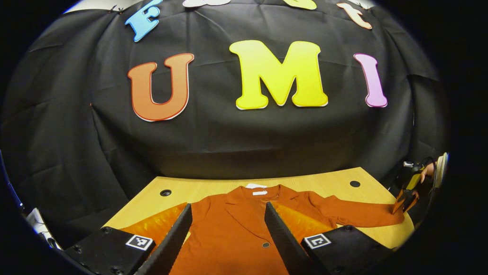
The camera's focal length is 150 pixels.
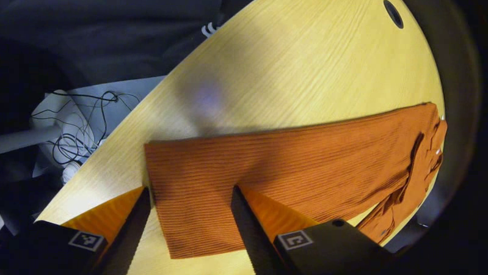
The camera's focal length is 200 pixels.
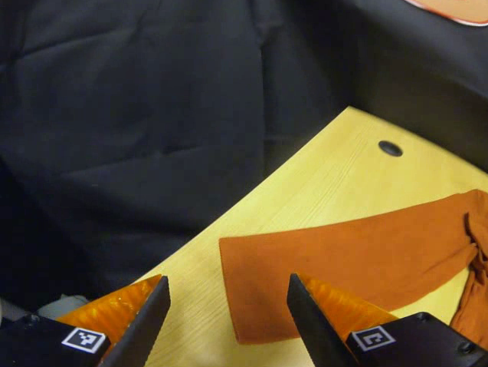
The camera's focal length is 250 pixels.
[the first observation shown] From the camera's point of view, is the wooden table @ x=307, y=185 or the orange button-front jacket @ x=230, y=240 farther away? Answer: the wooden table
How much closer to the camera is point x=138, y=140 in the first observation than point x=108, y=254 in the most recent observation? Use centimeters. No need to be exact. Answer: 24cm
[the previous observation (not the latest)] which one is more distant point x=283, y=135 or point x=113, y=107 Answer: point x=113, y=107
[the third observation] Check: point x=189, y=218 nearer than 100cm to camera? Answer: yep
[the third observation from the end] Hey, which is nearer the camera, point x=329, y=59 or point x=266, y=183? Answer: point x=329, y=59
